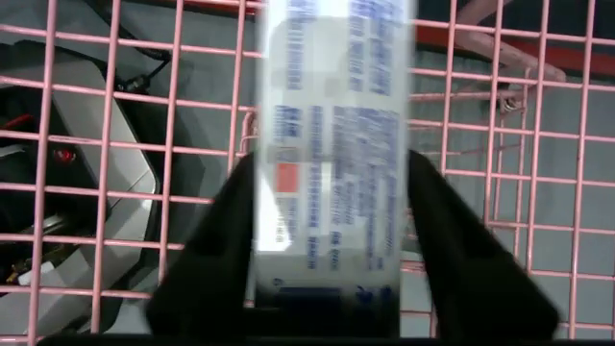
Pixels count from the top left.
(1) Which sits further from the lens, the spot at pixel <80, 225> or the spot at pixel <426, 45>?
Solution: spot at pixel <426, 45>
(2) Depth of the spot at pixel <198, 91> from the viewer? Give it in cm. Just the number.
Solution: 76.4
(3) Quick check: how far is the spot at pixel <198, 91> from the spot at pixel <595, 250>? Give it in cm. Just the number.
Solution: 104.0
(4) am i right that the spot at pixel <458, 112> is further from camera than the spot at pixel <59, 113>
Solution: Yes.
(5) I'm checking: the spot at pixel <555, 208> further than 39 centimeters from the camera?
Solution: Yes.
